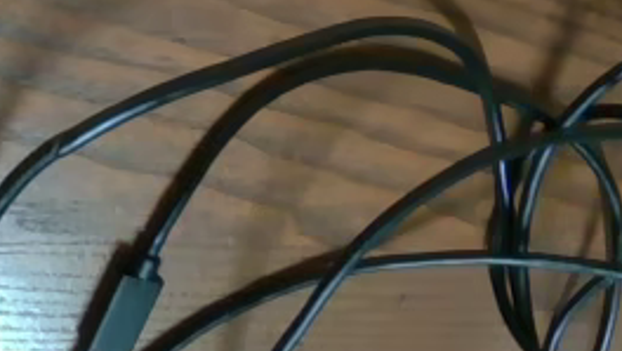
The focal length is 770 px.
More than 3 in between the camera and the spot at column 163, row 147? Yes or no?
Yes

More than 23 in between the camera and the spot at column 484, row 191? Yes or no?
No

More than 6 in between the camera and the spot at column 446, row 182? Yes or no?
Yes

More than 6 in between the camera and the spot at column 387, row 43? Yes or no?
Yes

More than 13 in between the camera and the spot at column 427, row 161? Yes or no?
No

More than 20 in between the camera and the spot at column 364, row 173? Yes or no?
No

